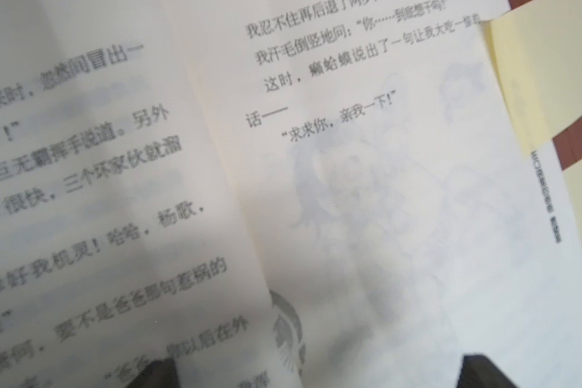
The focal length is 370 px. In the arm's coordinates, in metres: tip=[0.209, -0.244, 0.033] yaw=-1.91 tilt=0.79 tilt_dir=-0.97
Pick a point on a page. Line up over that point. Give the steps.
Page: pixel (413, 225)
Spot straight below the gripper: (282, 334)
Offset right in the picture ≈ 0.053 m
Offset up in the picture ≈ 0.030 m
Picture right, in the arm's axes = (cos(yaw), sin(yaw)) = (cos(-1.91), sin(-1.91)) = (-0.333, -0.943)
Picture up, in the arm's axes = (-sin(yaw), cos(yaw)) = (0.943, -0.333)
Move = offset right * picture right + offset up * picture up = 0.053 * (-0.333, -0.943) + 0.030 * (0.943, -0.333) = (0.011, -0.060) m
Goal = tip + move = (0.209, -0.244) + (0.011, -0.060) = (0.220, -0.304) m
Distance to move = sqrt(0.011^2 + (-0.060)^2) = 0.061 m
Lined up before the move (within 0.02 m)? 0.061 >= 0.02, so no
